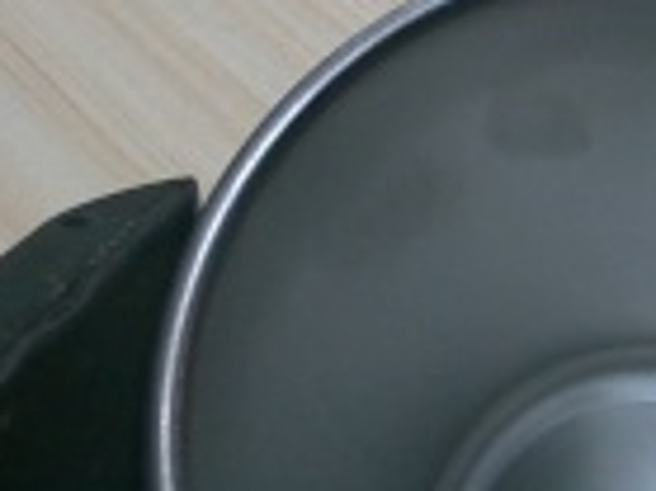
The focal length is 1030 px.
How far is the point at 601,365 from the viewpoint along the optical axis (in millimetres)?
111

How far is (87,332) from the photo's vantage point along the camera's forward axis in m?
0.074

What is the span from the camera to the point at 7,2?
262 millimetres

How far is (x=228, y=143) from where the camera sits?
22.8 centimetres

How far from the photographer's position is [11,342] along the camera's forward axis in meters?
0.069

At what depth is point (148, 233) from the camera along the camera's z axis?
8.1 cm

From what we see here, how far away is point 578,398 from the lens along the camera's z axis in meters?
0.112

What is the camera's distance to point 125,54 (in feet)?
0.809
